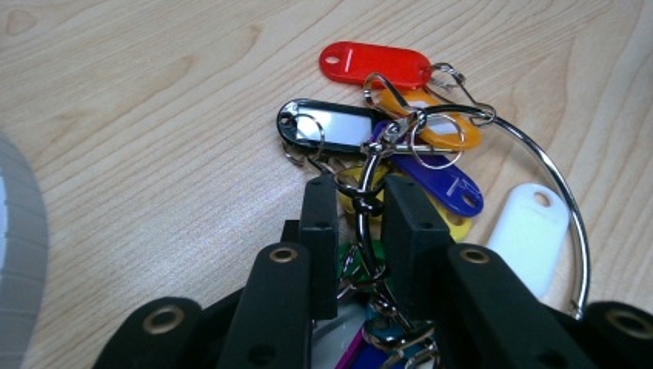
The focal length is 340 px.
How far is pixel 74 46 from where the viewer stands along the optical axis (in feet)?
0.447

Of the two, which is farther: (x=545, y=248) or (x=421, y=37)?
(x=421, y=37)

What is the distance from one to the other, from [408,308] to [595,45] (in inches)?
7.11

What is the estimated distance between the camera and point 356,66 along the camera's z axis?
139 millimetres

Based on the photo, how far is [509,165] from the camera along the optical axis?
13.1cm

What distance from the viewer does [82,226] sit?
10.5 cm

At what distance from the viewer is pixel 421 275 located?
70 millimetres

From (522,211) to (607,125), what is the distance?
68 mm

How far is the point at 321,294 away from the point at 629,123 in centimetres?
16.3

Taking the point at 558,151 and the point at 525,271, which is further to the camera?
the point at 558,151

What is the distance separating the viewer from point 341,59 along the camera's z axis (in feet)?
0.461

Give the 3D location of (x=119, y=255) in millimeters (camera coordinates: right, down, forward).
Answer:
(-64, 22, 103)

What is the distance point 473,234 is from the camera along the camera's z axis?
117 millimetres

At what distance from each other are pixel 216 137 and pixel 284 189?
3.3cm

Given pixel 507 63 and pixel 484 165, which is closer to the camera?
pixel 484 165

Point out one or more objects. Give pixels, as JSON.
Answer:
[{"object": "large wire ring", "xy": [556, 180]}]

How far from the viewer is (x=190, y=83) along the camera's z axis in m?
0.133

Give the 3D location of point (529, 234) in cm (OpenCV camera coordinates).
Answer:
(7.1, 1.7, 11.6)
